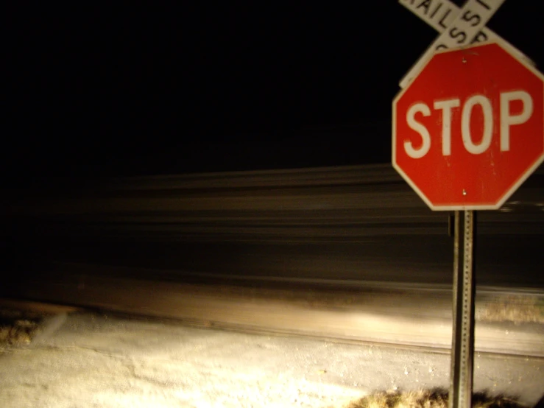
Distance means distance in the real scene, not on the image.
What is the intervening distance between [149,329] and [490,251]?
401 centimetres

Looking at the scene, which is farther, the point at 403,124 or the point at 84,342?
the point at 84,342

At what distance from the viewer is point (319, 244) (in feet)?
20.8

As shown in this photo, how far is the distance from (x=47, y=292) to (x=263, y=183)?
4185mm

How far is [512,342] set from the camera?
482 centimetres

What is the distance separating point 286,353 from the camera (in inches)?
199

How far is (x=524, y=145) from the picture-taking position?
7.94 feet

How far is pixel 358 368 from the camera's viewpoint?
4543 mm

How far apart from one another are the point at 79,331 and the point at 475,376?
14.7ft

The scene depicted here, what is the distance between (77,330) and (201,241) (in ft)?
6.76

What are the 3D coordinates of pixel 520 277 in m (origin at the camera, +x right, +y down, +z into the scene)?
(2.51, 0.74, 5.07)

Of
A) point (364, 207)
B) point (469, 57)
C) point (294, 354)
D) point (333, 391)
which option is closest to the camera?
point (469, 57)

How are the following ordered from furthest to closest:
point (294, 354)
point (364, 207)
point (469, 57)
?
point (364, 207)
point (294, 354)
point (469, 57)

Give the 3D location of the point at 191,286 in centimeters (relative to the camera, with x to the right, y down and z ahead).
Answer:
(-112, 115, 701)

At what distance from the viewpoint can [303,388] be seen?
4098 mm

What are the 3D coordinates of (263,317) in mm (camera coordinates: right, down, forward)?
(-109, 1408, 6234)

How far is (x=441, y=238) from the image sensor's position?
554 cm

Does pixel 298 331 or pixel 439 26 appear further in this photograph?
pixel 298 331

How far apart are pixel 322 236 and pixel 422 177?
363cm

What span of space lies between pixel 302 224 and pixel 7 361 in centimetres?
360

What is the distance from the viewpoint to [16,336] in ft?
19.0

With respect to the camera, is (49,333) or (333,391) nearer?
(333,391)

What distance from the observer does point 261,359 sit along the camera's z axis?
16.1ft
